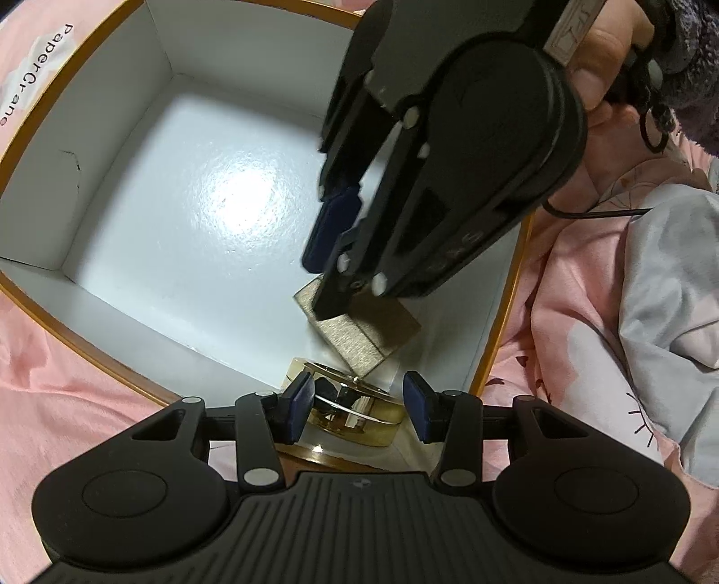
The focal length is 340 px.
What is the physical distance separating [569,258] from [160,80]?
382 mm

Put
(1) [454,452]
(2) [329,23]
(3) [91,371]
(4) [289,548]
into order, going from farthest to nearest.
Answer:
(3) [91,371], (2) [329,23], (1) [454,452], (4) [289,548]

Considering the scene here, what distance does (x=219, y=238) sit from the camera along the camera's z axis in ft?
0.77

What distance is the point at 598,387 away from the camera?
0.18m

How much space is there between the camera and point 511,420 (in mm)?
90

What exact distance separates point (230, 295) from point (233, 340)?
0.105 ft

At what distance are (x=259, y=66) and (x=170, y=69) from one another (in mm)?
110

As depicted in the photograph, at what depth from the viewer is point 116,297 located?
0.21m

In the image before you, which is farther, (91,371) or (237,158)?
(237,158)

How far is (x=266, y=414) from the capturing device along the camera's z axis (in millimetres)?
100

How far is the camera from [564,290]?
211 millimetres

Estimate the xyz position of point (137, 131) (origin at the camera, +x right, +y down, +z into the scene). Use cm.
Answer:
(-19.6, -14.5, 22.5)

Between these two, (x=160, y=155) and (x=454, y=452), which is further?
(x=160, y=155)

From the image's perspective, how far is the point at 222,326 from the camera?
21.9 centimetres

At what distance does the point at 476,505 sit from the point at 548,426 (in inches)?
1.71

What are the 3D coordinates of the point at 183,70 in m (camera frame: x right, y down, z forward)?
(-0.153, -0.196, 0.214)

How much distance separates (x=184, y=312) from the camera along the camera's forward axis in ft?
0.71
